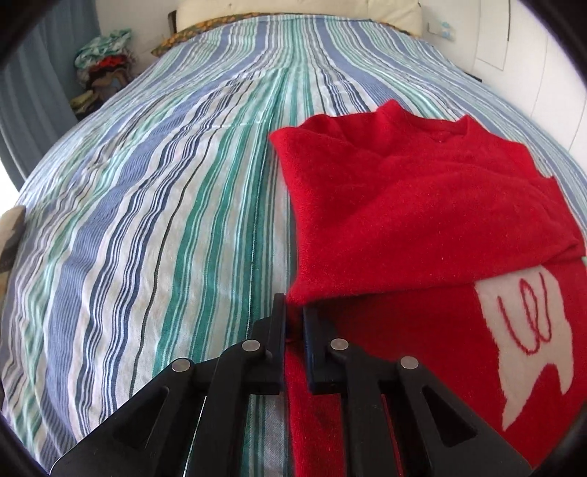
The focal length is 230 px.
Operator: Quick one: depth of the spot at (329, 118)? Round it. Don't use digits.
Robot: Twenty centimetres
Operator: Tell me the distance from the viewpoint to the striped bedspread near (165, 219). Round it. Don't use digits.
Robot: Fifteen centimetres
Operator: Please report the distance between the lens and the red sweater near (421, 205). Round it. Don't use digits.
Robot: Thirteen centimetres
Operator: Give the depth of the spot at (394, 318) relative to the camera. Round it. Don't use digits.
Robot: Ten centimetres
Operator: How much farther into the scene does the spot at (202, 196) lie than the spot at (133, 363)? Round it. Don't use digits.
Robot: Seven centimetres
